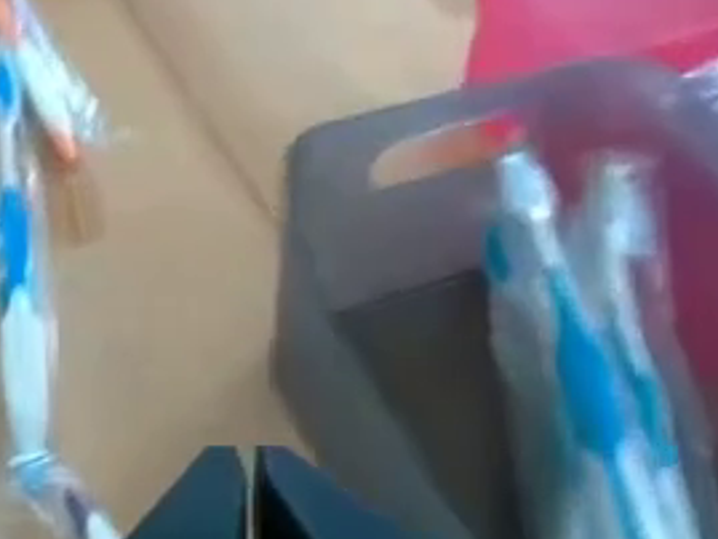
1. Tell me if the grey tray seen at (396, 372) is farther away than pixel (9, 398). Write 1 for yes and 0 for no.
1
2. Of pixel (700, 230) and pixel (676, 526), which one is farther from the camera?
Pixel (700, 230)
3. Estimate how far from the lens pixel (519, 449) is. I need it in centimetres.
26.3 centimeters
4. Could you estimate how far pixel (150, 489) is from the camera (centimetres)?
24.1 centimeters
5. Depth reading at pixel (302, 86) (centimetres)?
37.9 centimeters
6. i need the depth for pixel (631, 401)
I need it in centimetres.
23.2 centimeters
7. Measure the straight-line distance from the grey tray seen at (396, 372) to pixel (519, 449). I need it in centimetres.
4.7 centimeters
